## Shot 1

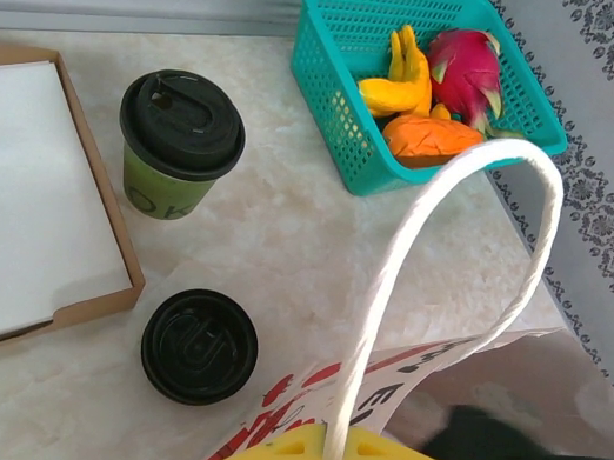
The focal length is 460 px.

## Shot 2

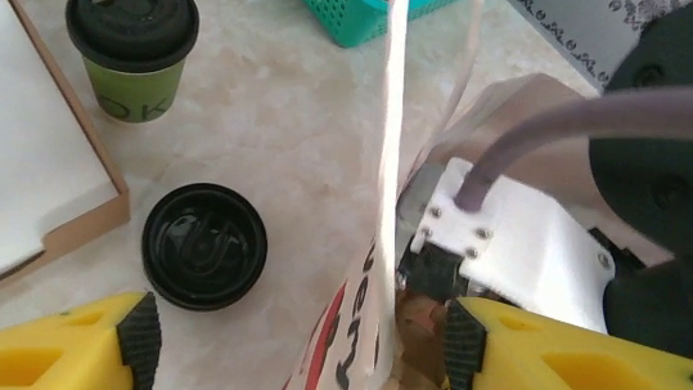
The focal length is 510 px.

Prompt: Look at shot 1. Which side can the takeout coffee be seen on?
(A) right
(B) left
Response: B

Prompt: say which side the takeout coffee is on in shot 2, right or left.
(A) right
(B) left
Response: B

